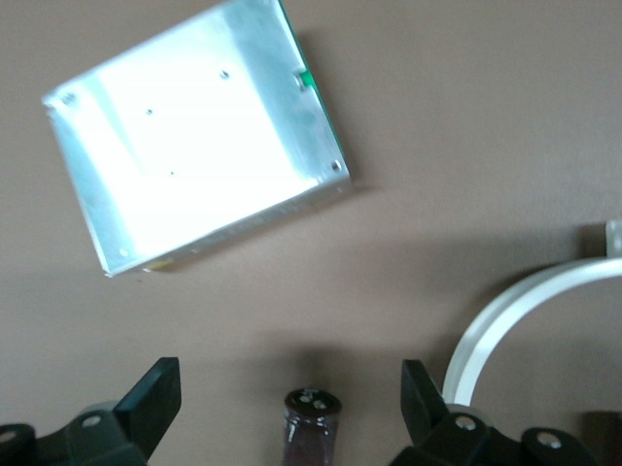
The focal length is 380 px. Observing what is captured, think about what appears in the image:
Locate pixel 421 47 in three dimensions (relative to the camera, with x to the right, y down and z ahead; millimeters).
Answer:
(58, -103, 203)

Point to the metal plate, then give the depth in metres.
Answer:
(194, 146), 0.180 metres

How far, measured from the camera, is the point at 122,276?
22.7 centimetres

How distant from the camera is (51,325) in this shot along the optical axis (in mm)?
234

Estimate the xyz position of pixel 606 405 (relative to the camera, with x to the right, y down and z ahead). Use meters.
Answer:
(0.148, 0.085, 0.189)

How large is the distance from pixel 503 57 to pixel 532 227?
3.57 inches

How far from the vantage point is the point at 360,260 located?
207mm

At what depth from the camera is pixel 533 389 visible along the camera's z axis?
194 millimetres

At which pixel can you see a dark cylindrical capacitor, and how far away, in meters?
(312, 432), 0.183 meters

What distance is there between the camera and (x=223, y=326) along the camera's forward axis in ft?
0.716

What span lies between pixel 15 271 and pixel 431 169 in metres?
0.263

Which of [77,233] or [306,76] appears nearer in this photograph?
[306,76]

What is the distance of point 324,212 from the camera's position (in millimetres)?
210

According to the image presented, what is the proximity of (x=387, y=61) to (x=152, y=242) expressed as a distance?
15.7 centimetres

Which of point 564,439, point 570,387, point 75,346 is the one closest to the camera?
point 564,439

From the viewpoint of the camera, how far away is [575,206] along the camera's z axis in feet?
0.627

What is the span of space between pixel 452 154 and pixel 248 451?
203 millimetres

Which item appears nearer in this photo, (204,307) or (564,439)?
(564,439)

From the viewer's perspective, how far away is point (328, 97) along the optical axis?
0.210 metres
